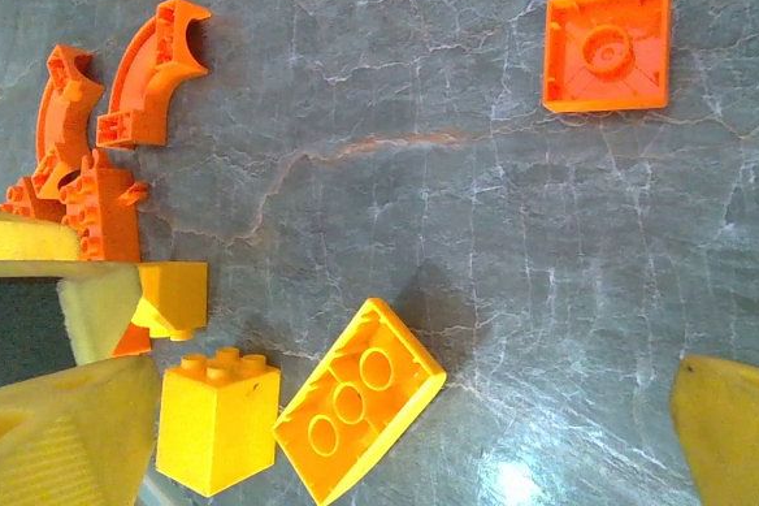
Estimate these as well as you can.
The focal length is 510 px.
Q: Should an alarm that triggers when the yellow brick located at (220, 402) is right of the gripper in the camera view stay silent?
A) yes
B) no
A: A
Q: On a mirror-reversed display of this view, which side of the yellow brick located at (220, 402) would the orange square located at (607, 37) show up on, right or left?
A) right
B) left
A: B
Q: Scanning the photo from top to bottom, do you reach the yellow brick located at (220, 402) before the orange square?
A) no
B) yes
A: A
